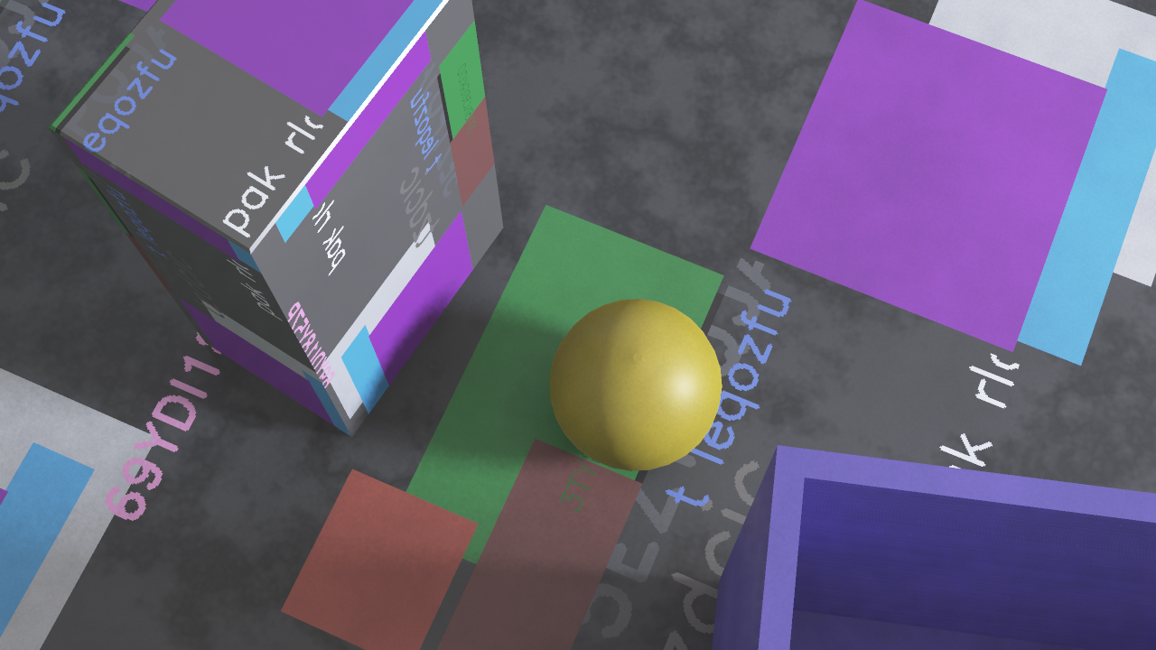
- Estimate how far from the lens the ball near 635,385 is. In cm, please.
- The ball near 635,385 sits about 46.8 cm away.
- How far is the box near 298,178 from where the picture was taken? In cm, please.
- About 37.2 cm from the camera.
- closer one? point 848,557 / point 591,315
- Pretty sure it's point 848,557.
